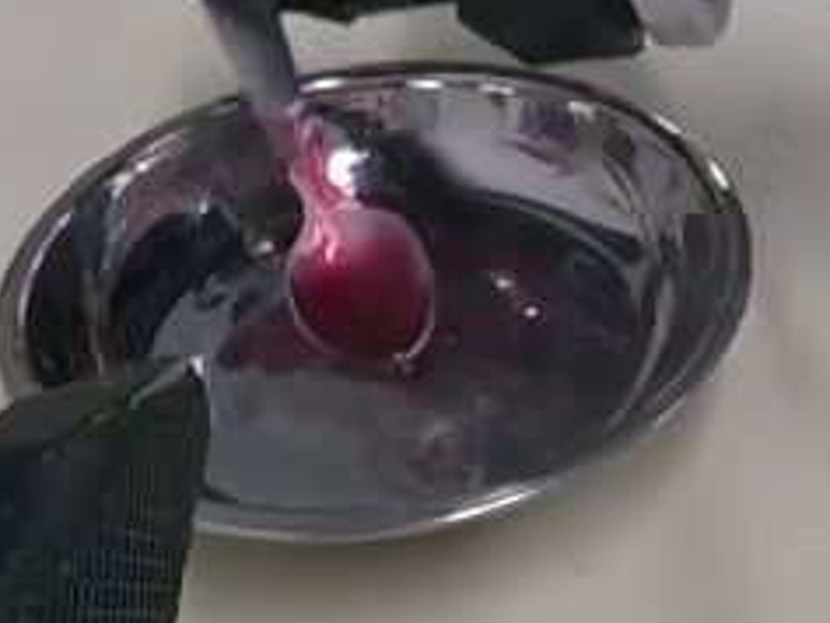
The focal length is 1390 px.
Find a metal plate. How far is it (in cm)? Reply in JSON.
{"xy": [586, 236], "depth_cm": 28.1}
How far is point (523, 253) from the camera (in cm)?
28.2
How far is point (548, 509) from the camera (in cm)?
23.8
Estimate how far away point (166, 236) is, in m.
0.278
